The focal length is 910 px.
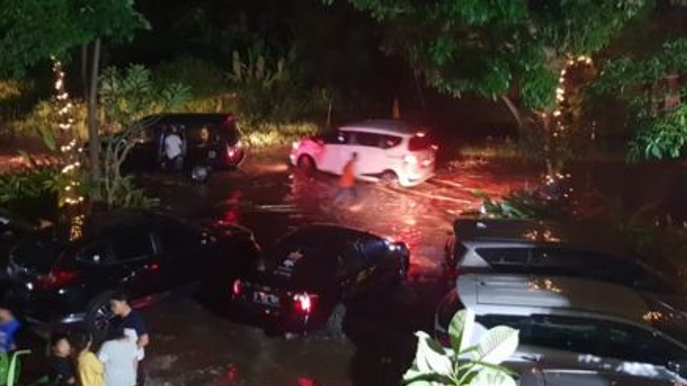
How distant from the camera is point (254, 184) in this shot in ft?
68.4

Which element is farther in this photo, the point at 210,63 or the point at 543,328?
the point at 210,63

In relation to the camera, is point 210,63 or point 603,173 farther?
point 210,63

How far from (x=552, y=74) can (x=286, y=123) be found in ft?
47.4

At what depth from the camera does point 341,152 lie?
68.5 feet

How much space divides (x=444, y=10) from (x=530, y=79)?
1.71 m

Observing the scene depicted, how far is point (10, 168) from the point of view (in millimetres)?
21430

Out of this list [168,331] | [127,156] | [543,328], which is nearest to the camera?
[543,328]

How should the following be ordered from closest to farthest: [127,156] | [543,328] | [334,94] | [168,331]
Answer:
[543,328], [168,331], [127,156], [334,94]

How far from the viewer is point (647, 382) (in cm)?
811

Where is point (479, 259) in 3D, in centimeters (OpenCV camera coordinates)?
(174, 85, 1176)

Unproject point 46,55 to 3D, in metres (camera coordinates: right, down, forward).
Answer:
(-4.58, -2.11, 13.90)

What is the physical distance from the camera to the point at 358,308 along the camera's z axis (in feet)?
42.4

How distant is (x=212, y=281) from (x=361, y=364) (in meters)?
3.11

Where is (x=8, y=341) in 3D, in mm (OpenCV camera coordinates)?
(-3452, 1528, 9348)

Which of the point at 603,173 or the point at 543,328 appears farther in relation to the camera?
the point at 603,173

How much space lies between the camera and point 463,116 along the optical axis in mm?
29348

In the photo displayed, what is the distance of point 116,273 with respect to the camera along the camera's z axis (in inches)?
469

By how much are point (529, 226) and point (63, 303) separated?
6268mm

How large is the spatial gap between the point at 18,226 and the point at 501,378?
10463 mm

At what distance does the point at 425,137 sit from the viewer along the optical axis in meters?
20.6

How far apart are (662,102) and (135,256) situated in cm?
695

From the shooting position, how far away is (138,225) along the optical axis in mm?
12529
